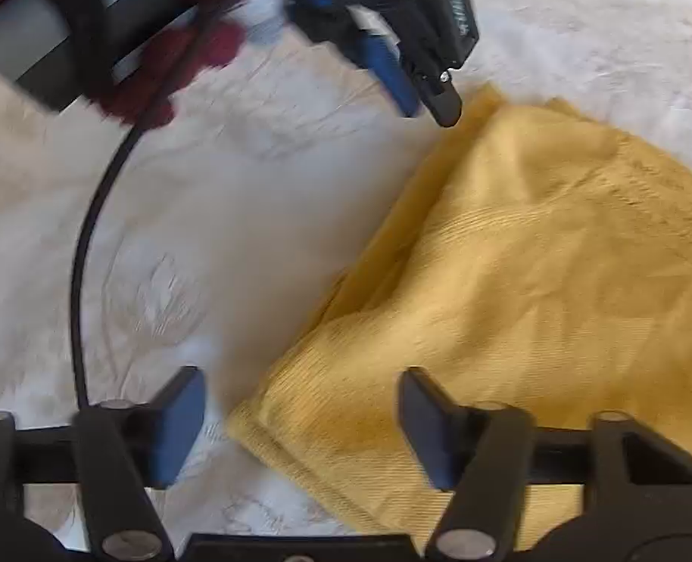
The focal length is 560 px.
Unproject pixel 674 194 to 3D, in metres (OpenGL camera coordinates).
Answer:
(0.172, 0.043, -0.254)

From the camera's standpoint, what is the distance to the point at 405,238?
0.786 ft

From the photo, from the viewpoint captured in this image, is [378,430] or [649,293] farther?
[649,293]

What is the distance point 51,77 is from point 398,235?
0.152m

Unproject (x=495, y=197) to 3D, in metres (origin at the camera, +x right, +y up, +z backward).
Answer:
(0.071, 0.039, -0.257)

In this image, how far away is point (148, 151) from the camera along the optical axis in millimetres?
285

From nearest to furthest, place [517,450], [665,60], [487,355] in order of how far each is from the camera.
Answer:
1. [517,450]
2. [487,355]
3. [665,60]

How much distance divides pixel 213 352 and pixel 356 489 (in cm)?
7.9

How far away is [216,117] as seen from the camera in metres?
0.299

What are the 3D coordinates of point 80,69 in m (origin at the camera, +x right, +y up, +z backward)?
(-0.079, 0.063, -0.146)

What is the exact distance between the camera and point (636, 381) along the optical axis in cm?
19.9

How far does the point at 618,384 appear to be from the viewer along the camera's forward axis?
19.9cm

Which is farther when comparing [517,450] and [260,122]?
[260,122]

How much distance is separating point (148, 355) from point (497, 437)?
167mm

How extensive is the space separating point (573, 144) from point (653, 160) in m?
0.046

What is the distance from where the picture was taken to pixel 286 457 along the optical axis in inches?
7.47

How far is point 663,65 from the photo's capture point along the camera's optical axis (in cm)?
33.7

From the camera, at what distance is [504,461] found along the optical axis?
0.078 meters

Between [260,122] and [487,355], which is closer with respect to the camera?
[487,355]

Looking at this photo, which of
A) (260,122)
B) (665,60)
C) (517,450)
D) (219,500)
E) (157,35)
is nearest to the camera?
(517,450)

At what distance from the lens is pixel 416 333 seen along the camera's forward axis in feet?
0.714

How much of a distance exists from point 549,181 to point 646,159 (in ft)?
0.201
